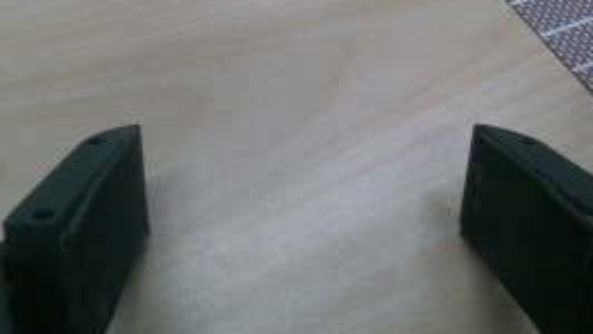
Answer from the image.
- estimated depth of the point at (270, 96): 12 cm
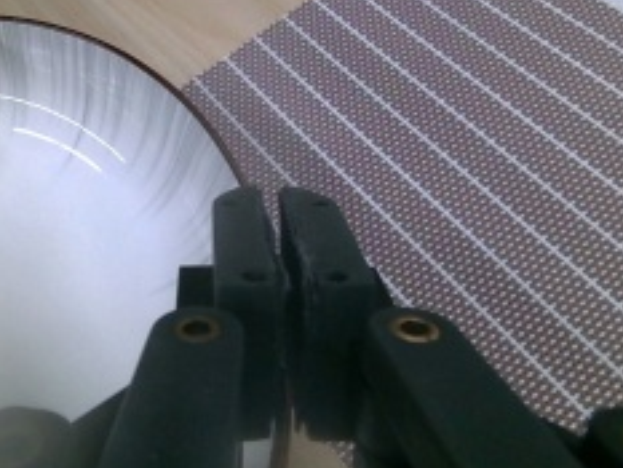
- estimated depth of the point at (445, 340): 7 cm
